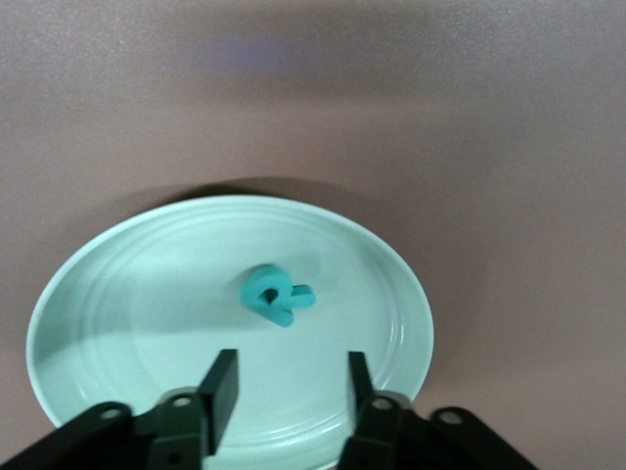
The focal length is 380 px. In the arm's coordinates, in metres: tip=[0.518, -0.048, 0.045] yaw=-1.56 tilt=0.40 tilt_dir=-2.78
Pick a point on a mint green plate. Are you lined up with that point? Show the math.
Mint green plate: at (133, 318)
Spot straight below the gripper: (285, 326)
Gap right in the picture ~ -0.078 m
Gap up in the picture ~ 0.006 m
Picture right, in the arm's axes = (cos(yaw), sin(yaw)) = (cos(-1.56), sin(-1.56)) = (0.011, -1.000)
Picture up, in the arm's axes = (-sin(yaw), cos(yaw)) = (1.000, 0.011)
Move = gap right * picture right + gap up * picture up = -0.078 * (0.011, -1.000) + 0.006 * (1.000, 0.011) = (0.005, 0.078) m
Goal = tip + move = (0.518, -0.048) + (0.005, 0.078) = (0.523, 0.030) m
Length of the move = sqrt(0.005**2 + 0.078**2) = 0.078 m
Lined up (within 0.02 m)? 0.078 >= 0.02, so no
